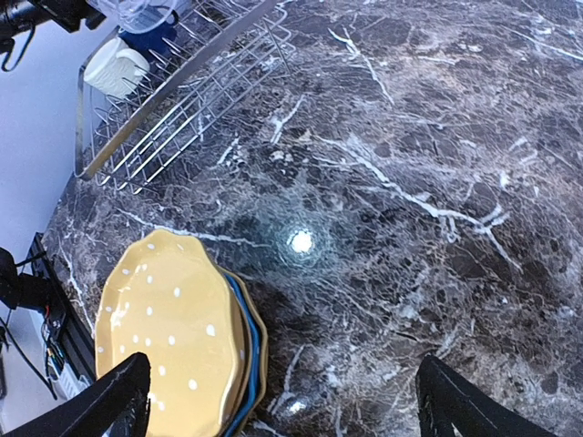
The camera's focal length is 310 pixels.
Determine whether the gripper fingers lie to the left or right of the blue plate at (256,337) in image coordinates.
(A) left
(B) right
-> (B)
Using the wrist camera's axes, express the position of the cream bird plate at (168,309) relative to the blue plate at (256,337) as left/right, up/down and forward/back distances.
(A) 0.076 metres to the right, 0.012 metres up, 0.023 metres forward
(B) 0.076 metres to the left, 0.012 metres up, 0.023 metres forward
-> (B)
